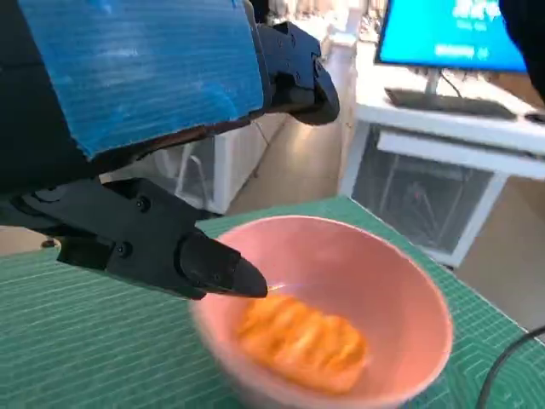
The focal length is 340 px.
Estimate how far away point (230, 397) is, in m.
0.272
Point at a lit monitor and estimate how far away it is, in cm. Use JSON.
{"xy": [447, 33], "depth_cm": 88.9}
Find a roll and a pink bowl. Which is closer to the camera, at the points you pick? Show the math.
Roll: at (303, 340), depth: about 23.8 cm
Pink bowl: at (409, 298), depth: about 29.2 cm
Comparison: 23.8 < 29.2
Closer: roll
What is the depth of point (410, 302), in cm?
29.0
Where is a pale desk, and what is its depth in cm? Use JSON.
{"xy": [460, 129], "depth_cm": 91.3}
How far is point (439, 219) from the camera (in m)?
1.239
